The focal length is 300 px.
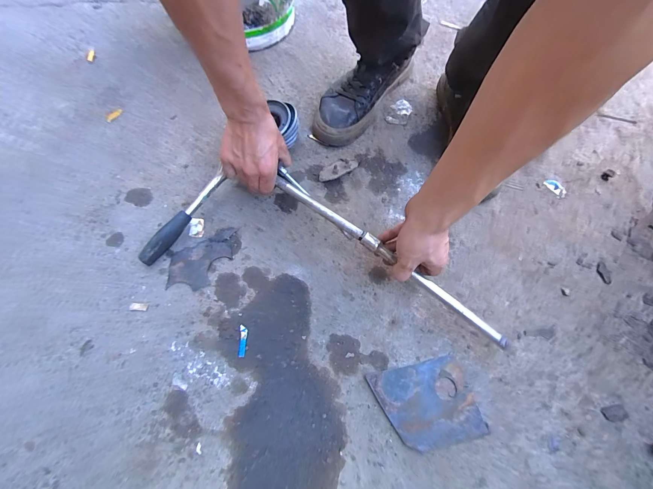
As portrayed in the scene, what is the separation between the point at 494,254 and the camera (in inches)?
19.37

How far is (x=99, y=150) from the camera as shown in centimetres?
58.3

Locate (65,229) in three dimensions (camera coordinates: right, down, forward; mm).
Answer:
(-441, -26, 508)

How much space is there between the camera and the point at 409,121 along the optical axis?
604mm

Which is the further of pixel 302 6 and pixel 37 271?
pixel 302 6

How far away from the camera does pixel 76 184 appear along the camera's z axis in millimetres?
549

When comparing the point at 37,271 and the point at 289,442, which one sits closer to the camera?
the point at 289,442

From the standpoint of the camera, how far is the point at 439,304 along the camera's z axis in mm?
464

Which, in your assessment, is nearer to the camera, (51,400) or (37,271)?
(51,400)

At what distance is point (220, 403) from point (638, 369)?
1.932ft

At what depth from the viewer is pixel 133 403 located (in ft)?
1.335

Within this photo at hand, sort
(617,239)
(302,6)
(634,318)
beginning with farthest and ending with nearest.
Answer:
(302,6) > (617,239) > (634,318)

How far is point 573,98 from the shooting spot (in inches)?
7.19

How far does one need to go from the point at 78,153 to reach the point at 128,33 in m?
0.352

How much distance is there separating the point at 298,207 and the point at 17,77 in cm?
71.0

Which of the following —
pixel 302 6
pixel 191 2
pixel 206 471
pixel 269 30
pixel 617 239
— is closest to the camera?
pixel 191 2

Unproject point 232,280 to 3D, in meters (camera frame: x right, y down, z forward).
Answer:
(-0.149, 0.057, 0.477)

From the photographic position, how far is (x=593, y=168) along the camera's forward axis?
0.565m

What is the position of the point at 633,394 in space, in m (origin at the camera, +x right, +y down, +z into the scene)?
(0.424, 0.208, 0.415)

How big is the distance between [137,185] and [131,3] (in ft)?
1.860

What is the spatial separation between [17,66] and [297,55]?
0.626m

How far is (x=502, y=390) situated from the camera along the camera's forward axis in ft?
1.367

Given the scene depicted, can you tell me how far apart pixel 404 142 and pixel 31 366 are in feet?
2.273
